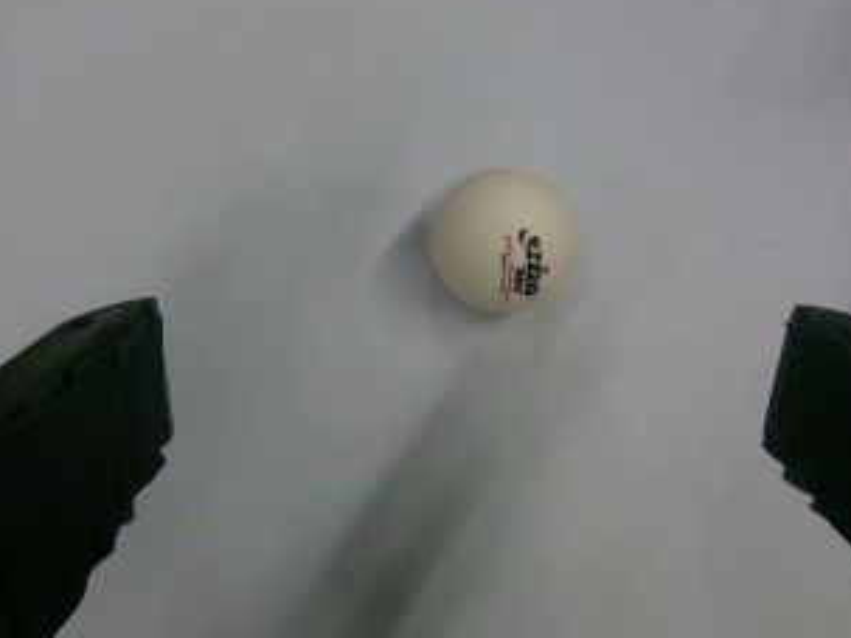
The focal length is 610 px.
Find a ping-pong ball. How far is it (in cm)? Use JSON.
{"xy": [504, 223], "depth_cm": 15.3}
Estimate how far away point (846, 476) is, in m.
0.072
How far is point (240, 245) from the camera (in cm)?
18.6
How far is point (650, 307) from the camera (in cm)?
18.9
